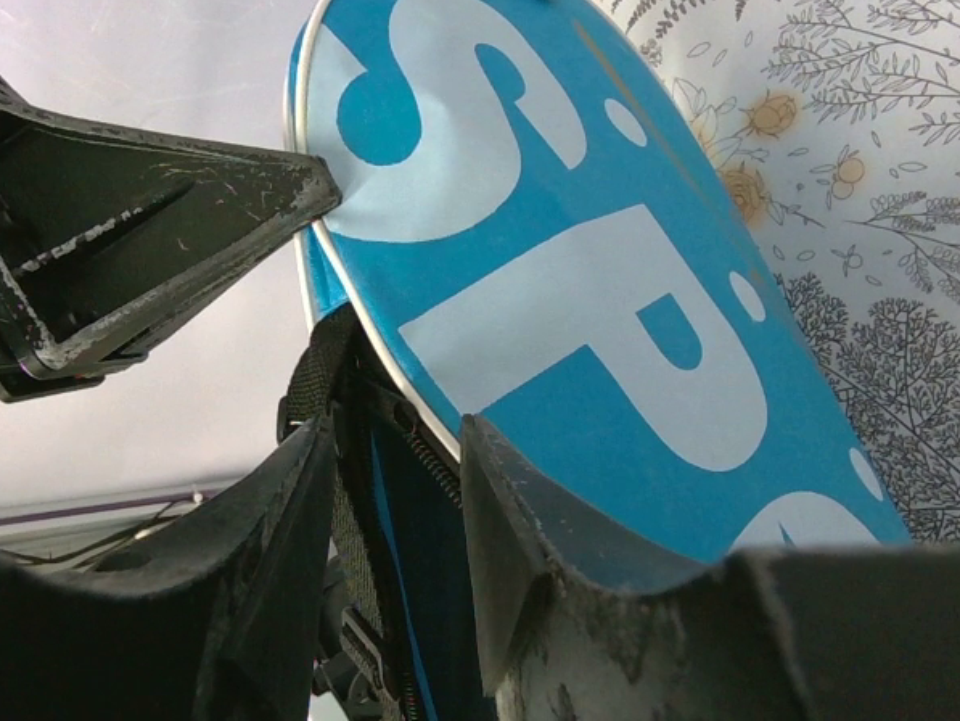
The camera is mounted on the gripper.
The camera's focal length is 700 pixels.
What is the depth gap between the gripper fingertips and the blue cover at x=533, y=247, along the approach direction only?
A: 0.242 m B: 0.115 m C: 0.026 m D: 0.055 m
D
The blue cover is on the left or the right of the end effector?
A: left B: right
B
